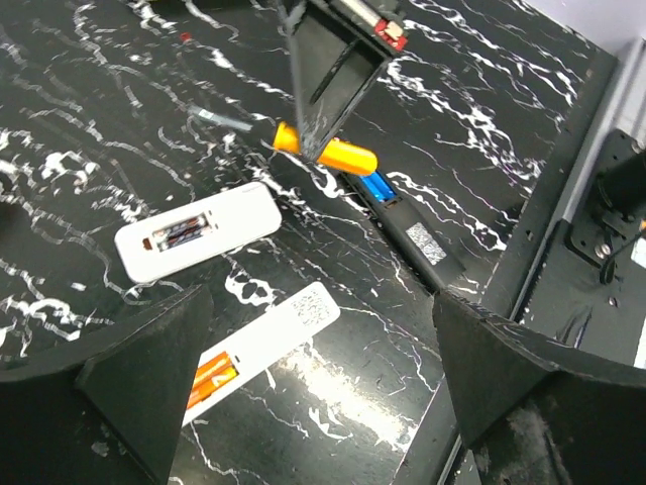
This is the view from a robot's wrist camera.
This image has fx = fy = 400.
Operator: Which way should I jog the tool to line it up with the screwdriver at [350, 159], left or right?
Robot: right
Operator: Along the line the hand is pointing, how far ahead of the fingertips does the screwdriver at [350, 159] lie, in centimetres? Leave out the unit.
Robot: 14.1
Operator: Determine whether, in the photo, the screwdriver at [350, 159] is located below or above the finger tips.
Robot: above
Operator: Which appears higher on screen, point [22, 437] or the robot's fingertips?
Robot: the robot's fingertips
